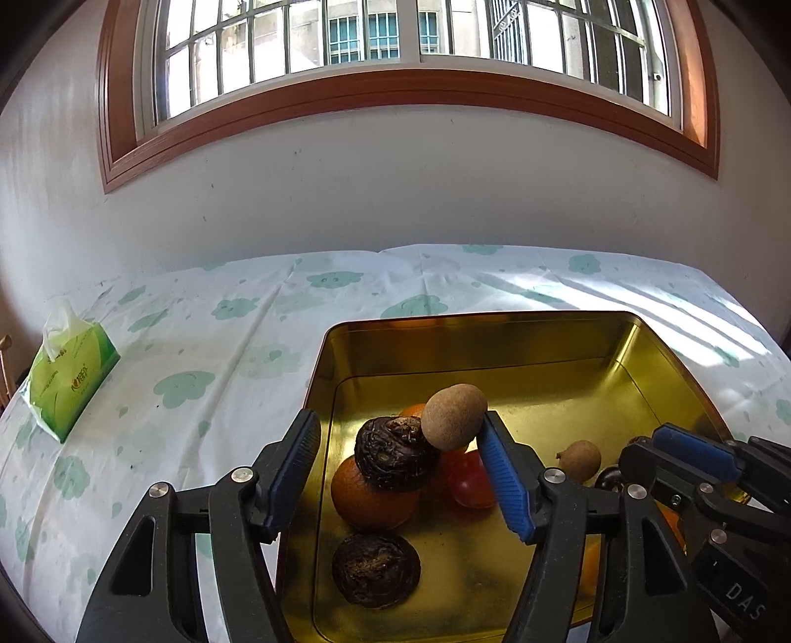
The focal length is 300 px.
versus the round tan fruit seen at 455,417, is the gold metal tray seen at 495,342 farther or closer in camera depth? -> farther
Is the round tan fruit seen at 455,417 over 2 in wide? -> no
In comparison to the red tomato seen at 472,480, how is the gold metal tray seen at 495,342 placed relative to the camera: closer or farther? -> farther
